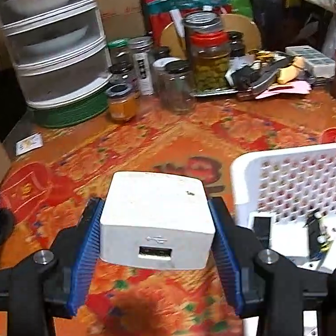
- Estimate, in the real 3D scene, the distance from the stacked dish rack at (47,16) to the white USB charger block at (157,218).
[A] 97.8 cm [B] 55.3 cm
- [B] 55.3 cm
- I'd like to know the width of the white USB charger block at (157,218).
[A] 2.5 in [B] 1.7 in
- [B] 1.7 in
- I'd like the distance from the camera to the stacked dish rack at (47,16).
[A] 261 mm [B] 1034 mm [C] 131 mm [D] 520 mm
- [D] 520 mm
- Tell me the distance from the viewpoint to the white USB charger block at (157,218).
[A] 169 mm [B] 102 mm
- [B] 102 mm
